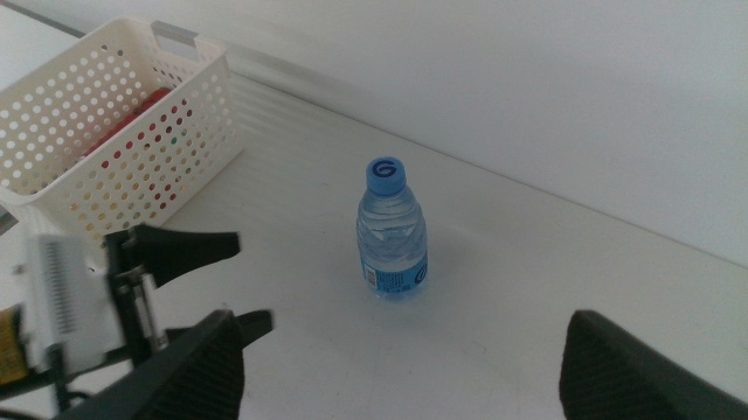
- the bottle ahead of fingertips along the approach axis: 30.7 cm
